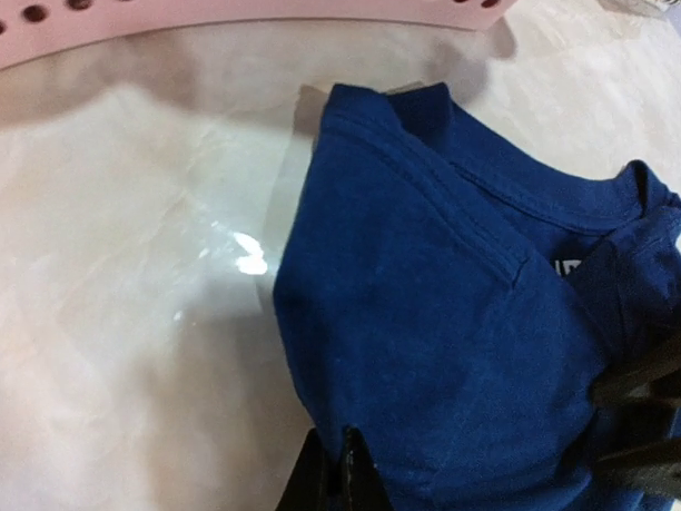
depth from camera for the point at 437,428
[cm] 9.9 cm
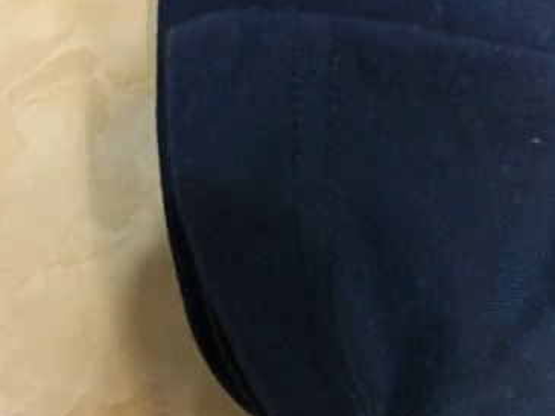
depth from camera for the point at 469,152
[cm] 9.5 cm
